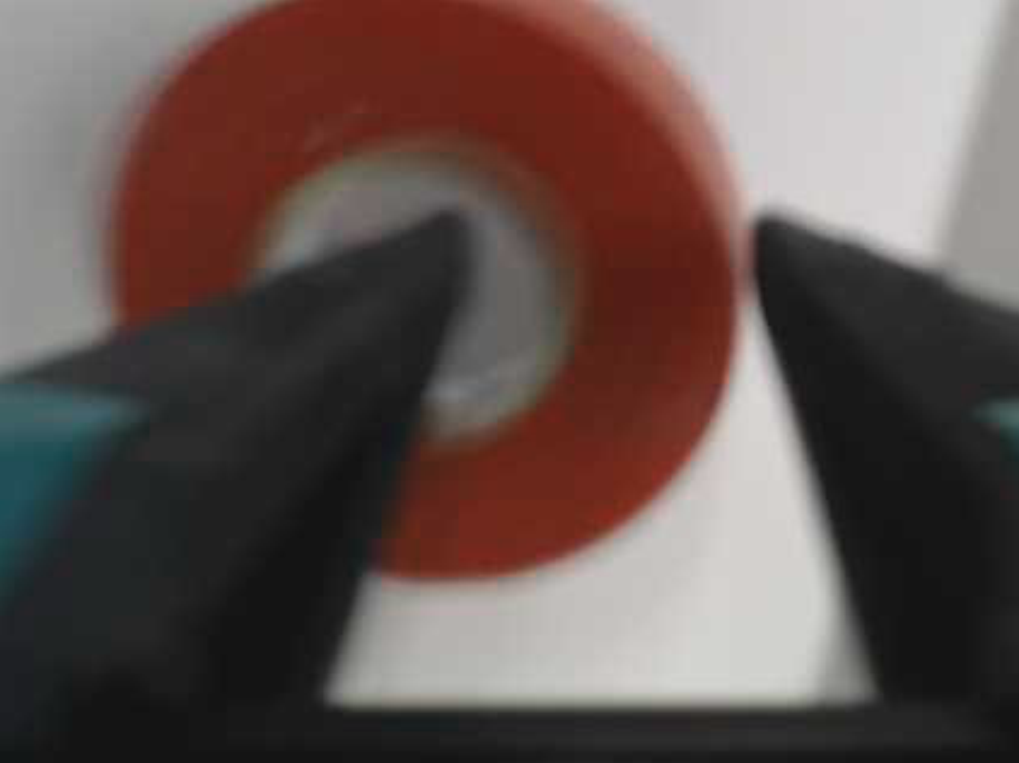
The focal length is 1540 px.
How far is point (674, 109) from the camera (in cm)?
18.1
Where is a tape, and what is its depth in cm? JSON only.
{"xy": [402, 88], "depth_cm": 17.5}
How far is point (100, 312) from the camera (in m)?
0.121
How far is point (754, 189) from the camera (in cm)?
20.2
